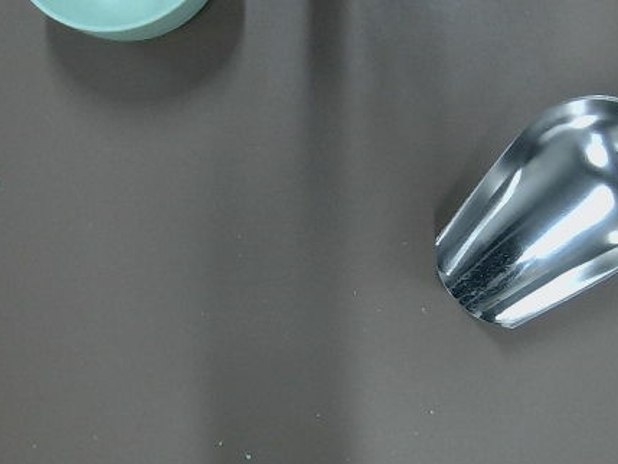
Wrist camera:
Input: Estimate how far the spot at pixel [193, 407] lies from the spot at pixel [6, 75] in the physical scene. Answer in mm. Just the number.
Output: 257
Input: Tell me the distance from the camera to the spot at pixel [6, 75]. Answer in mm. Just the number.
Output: 471
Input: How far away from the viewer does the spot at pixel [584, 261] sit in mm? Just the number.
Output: 375
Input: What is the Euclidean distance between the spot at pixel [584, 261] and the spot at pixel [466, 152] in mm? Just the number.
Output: 99
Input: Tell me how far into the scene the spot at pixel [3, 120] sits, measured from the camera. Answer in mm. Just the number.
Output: 467
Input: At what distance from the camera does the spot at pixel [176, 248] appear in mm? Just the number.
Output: 439
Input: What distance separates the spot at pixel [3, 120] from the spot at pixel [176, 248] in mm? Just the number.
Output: 149
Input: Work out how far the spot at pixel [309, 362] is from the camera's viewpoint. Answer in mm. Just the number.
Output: 417
